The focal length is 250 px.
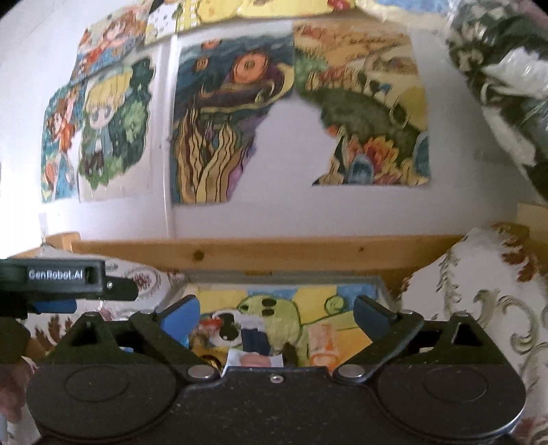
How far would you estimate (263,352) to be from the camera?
0.301 metres

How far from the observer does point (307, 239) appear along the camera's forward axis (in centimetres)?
42.4

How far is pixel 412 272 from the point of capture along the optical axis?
15.72 inches

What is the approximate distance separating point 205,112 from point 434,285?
511 millimetres

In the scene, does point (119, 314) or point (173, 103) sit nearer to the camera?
point (119, 314)

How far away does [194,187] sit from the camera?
49.3 centimetres

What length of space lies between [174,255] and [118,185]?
0.815ft

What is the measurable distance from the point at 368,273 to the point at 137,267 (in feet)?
1.320

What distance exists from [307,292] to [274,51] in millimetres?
475

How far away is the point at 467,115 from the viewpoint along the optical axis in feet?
1.282

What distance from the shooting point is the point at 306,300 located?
0.411 meters

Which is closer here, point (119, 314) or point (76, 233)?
point (119, 314)

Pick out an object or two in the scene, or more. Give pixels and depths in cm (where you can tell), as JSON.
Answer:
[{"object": "clear sausage pack", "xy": [255, 361]}, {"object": "orange-and-white packet", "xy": [320, 342], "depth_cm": 28.8}]

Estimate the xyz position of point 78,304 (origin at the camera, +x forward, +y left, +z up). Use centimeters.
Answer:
(29.9, 31.0, -10.7)

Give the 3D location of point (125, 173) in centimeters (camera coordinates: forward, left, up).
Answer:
(50.6, 35.3, 14.4)

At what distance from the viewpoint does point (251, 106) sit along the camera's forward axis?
45.2 centimetres

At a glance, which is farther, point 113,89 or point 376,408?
point 113,89

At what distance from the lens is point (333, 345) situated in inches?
11.01
